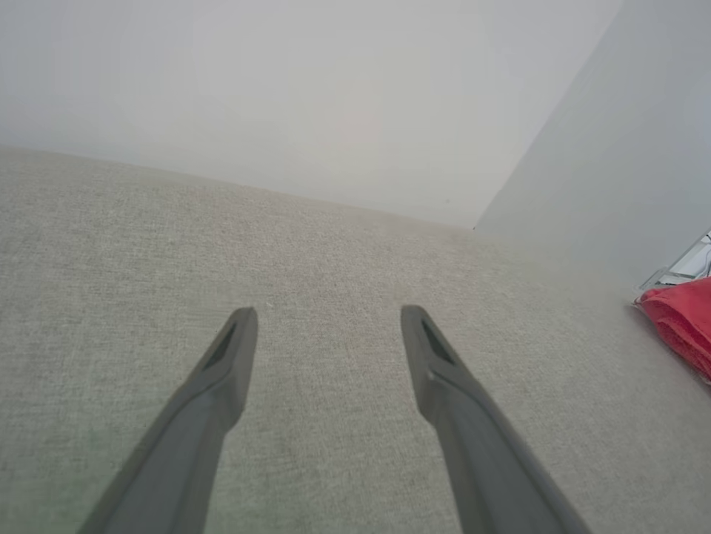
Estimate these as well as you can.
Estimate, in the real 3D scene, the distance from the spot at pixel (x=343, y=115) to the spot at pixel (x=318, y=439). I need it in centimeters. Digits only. 48.5
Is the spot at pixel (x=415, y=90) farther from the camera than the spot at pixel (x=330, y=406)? Yes
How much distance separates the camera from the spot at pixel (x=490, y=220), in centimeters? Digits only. 80.3
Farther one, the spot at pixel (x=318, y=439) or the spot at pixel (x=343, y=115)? spot at pixel (x=343, y=115)
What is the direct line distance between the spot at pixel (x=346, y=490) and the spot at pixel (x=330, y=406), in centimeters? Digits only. 3.8
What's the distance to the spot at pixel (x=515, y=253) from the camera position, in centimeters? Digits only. 45.0
